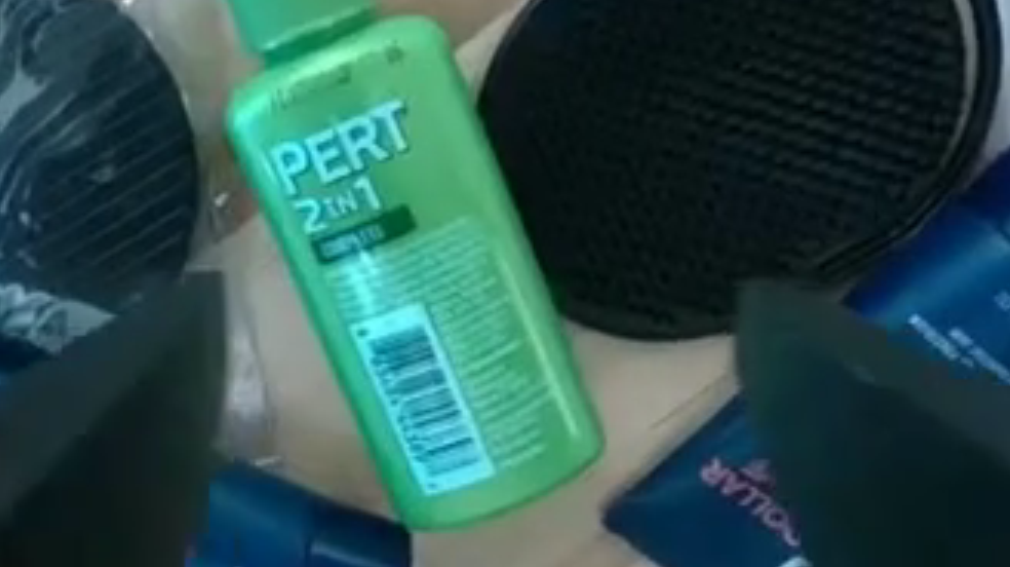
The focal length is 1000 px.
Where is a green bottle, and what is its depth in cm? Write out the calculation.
Pixel: (389, 291)
Edges: (289, 266), (500, 182)
Span in pixels = √((500 - 289)² + (266 - 182)²) = 227 px
Actual span ≈ 3.6 cm
Depth = focal length · actual span / span in pixels = 1000 · 3.6 / 227 = 15.9 cm
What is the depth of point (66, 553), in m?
0.067
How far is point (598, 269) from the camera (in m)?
0.180
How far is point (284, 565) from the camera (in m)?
0.160
